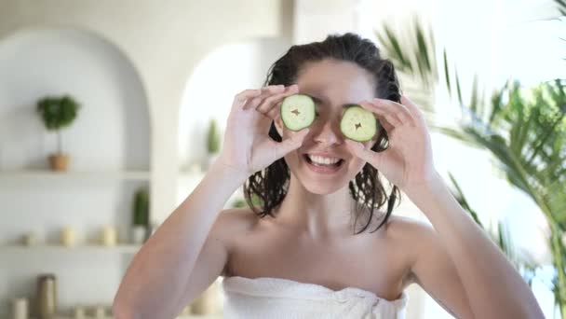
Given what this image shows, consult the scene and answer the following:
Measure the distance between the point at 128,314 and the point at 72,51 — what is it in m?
4.69

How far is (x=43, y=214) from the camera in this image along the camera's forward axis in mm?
5809

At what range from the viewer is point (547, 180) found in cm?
245

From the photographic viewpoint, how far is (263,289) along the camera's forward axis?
1.56 m

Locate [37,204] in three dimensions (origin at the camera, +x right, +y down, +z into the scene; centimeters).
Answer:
(-199, 37, 580)

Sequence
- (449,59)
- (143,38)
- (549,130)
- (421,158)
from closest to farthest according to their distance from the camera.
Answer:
(421,158), (549,130), (449,59), (143,38)

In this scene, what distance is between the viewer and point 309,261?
1.65 m

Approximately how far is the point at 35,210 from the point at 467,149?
3446 millimetres

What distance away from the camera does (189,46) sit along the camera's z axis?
565 centimetres

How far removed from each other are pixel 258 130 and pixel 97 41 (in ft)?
14.8

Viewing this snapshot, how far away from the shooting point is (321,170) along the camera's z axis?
153 centimetres

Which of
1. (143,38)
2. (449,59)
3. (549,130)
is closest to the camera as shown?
(549,130)

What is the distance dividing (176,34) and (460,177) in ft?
8.27

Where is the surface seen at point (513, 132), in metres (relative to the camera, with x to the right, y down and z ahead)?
(0.80, -0.09, 2.50)

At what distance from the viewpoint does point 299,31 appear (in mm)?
5441

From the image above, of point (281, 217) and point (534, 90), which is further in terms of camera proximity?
point (534, 90)

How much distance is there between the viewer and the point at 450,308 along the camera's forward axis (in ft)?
5.27

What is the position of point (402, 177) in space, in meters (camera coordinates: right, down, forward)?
(0.26, 0.04, 1.56)

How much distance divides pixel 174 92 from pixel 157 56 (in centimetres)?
31

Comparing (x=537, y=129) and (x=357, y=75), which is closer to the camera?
(x=357, y=75)

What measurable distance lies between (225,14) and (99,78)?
1.15 m

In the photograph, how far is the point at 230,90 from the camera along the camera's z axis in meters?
5.91

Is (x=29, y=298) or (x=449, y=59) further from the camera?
(x=29, y=298)
